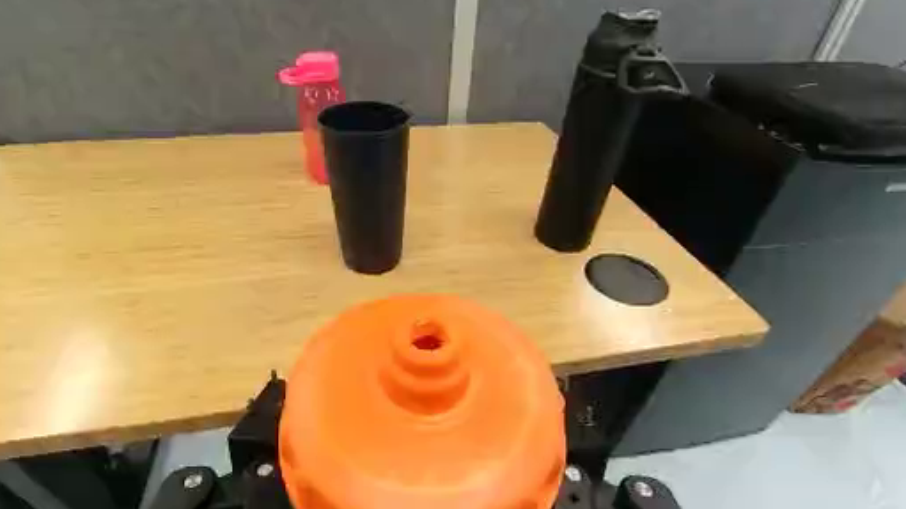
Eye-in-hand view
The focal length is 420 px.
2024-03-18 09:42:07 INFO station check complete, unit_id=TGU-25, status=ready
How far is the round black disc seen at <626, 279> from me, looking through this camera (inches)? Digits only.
19.5
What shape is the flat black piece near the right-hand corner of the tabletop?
The flat black piece is round.
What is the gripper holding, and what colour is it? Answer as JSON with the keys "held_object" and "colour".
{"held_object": "bottle", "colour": "orange"}
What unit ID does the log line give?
The unit ID in the log line is TGU-25.
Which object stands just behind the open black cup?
A pink bottle
